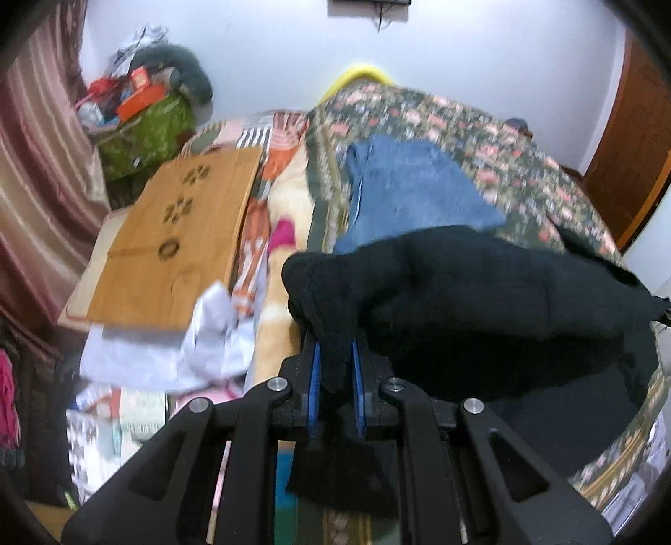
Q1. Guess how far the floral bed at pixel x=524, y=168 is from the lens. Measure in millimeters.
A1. It's 464mm away.

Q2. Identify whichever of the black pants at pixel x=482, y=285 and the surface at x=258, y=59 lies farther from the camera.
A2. I'd go with the surface at x=258, y=59.

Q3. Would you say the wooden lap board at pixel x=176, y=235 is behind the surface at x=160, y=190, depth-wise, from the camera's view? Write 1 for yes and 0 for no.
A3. 0

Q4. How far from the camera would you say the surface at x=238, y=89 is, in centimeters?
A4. Estimated at 111.5cm.

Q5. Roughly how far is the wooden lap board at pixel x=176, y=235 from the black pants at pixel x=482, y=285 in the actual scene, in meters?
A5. Best guess: 0.493m.

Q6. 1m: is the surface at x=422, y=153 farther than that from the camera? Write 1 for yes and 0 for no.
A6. 0

